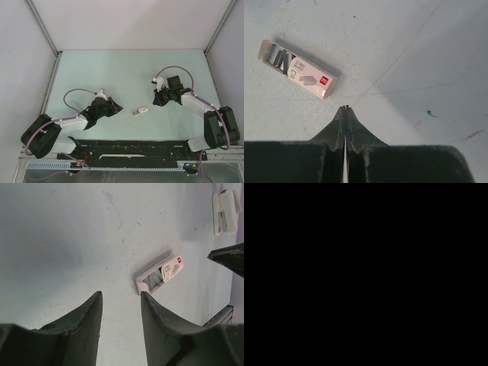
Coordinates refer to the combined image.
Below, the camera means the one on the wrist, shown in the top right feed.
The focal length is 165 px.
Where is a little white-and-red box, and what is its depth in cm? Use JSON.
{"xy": [310, 76], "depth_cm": 19.1}
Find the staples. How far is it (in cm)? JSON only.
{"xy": [277, 57], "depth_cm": 20.9}
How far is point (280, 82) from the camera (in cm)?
22.7
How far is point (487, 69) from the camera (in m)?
0.160
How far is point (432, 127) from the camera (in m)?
0.182
